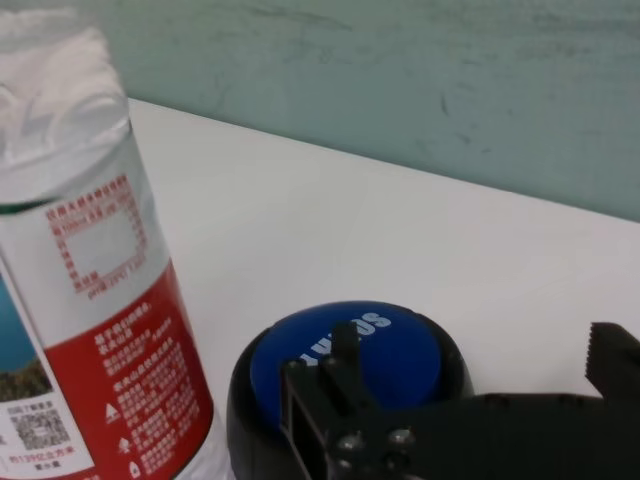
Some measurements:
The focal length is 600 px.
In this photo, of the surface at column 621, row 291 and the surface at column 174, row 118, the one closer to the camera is the surface at column 621, row 291.
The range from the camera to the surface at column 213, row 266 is 35cm.
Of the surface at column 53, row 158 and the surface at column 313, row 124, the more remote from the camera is the surface at column 313, row 124.
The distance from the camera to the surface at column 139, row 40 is 66cm.
